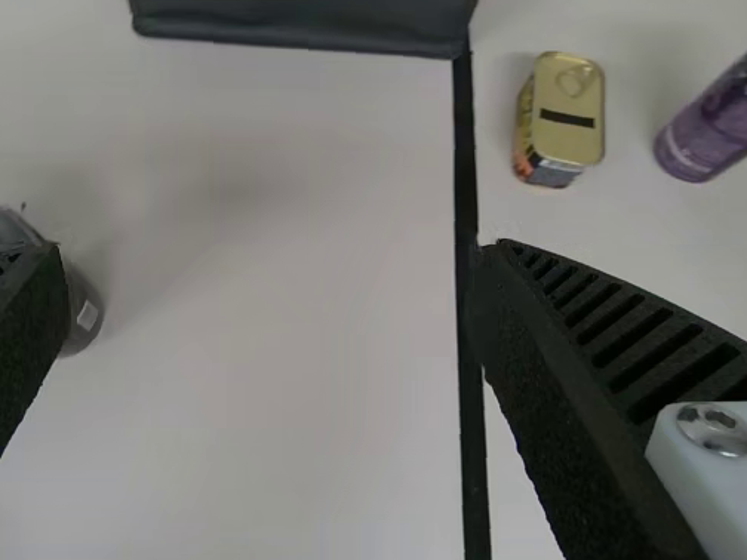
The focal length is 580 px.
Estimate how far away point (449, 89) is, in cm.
50.8
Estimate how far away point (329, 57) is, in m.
0.518
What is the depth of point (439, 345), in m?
0.422
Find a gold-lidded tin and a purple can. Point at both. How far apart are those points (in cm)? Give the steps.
Gold-lidded tin: pixel (560, 116), depth: about 44.4 cm
Purple can: pixel (734, 117), depth: about 40.4 cm
Gap in the image plane: about 10.6 cm
Depth gap = 44.4 - 40.4 = 4.0 cm
Distance = sqrt(gap in the image plane^2 + depth gap^2) = sqrt(10.6^2 + 4.0^2) = 11.3 cm
